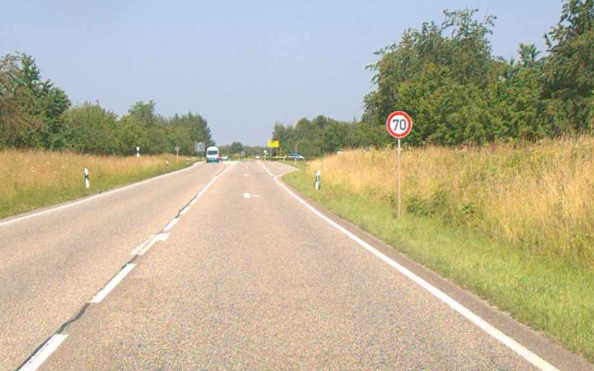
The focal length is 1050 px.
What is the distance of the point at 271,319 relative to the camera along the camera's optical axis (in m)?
10.3

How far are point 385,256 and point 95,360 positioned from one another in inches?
358

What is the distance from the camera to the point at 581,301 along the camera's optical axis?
10.7 m

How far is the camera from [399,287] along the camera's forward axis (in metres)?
12.8

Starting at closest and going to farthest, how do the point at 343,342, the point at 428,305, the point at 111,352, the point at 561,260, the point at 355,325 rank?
the point at 111,352 < the point at 343,342 < the point at 355,325 < the point at 428,305 < the point at 561,260

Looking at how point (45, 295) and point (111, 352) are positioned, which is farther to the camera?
point (45, 295)

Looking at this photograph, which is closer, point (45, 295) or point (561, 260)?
point (45, 295)

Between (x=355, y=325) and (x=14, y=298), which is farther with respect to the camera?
(x=14, y=298)

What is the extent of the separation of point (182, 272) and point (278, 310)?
12.7 feet

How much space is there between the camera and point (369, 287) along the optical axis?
41.9 ft

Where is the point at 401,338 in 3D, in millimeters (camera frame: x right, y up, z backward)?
(907, -1275, -9217)

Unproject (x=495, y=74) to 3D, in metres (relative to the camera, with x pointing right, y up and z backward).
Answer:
(14.58, 7.83, -77.52)

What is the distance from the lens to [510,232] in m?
18.5

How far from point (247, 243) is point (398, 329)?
9821 mm

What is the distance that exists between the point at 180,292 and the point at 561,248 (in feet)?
21.2

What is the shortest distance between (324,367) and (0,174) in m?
33.5

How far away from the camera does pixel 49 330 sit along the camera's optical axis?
31.2ft

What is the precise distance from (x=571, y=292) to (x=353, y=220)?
14.4 meters

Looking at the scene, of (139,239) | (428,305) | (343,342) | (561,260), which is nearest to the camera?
(343,342)

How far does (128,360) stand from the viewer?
8.15 metres

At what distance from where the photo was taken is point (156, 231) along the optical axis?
22.3m

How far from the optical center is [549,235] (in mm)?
16238

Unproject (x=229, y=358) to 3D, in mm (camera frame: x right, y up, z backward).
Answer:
(-537, -1302, -8318)
